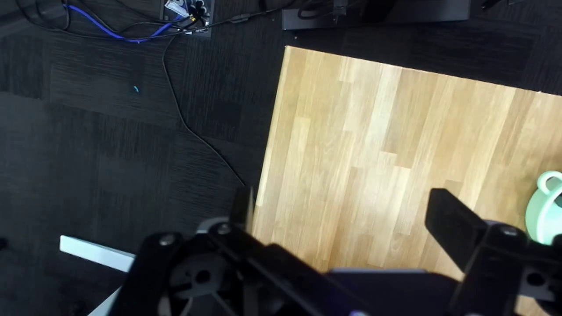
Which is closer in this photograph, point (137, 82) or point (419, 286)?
point (419, 286)

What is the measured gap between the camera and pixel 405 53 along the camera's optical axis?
1178 mm

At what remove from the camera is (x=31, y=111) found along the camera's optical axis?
145.4cm

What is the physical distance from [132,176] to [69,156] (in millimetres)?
312

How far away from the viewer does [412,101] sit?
1.651ft

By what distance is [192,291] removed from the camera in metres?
0.11

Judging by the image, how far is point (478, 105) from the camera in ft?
1.61

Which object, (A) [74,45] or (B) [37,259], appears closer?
(A) [74,45]

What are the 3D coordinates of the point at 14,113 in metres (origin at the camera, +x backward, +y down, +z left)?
(-1.470, -0.210, 1.213)

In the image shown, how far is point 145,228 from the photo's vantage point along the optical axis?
1502 millimetres

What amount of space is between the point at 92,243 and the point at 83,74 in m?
0.79

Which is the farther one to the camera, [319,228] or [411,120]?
[319,228]

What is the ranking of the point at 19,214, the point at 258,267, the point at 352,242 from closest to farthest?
the point at 258,267 → the point at 352,242 → the point at 19,214

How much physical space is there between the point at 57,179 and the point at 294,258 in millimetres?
1768

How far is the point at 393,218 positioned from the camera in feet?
1.78

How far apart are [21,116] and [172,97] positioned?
740 millimetres

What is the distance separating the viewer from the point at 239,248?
104 millimetres

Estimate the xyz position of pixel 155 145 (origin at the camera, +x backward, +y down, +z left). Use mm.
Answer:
(-1403, -61, 547)

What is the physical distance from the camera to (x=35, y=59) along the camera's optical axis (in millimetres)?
1392

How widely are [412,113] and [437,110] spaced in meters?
0.04

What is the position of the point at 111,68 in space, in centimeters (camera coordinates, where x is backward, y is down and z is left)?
(-134.9, -38.2, 70.8)

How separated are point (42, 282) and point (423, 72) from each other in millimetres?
1997

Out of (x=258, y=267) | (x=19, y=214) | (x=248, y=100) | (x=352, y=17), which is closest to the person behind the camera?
(x=258, y=267)
